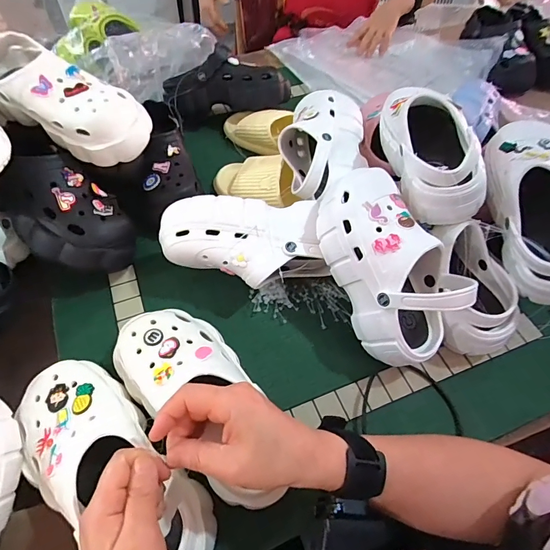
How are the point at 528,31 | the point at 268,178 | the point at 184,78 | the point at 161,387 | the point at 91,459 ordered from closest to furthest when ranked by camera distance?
the point at 91,459
the point at 161,387
the point at 268,178
the point at 184,78
the point at 528,31

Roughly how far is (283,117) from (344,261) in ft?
1.148

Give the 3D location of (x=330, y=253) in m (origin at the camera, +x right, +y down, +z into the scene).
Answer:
(0.072, -0.028, 0.489)

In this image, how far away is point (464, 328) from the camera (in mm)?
478

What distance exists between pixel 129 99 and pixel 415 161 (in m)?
0.398

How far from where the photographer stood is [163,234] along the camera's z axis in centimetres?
50.7

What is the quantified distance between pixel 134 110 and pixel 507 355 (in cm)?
60.5

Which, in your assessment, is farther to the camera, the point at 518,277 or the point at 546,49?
the point at 546,49

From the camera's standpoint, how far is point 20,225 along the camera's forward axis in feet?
1.697

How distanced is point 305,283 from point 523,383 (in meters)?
0.321

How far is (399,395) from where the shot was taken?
49.0 centimetres

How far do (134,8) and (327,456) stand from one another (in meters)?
2.680

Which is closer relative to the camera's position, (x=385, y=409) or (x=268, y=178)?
(x=385, y=409)

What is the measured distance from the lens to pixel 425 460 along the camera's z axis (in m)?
0.324

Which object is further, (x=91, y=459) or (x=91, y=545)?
(x=91, y=459)

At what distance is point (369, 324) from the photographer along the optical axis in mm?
467

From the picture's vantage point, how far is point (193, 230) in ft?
1.638

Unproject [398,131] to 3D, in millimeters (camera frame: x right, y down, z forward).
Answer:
(168, -194, 518)

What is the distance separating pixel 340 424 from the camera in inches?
13.42

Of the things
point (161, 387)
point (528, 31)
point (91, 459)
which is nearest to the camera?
point (91, 459)

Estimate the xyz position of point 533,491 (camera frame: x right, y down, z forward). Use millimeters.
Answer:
(205, 171, 302)

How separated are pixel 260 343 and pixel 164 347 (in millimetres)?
143

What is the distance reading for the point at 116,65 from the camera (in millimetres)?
625
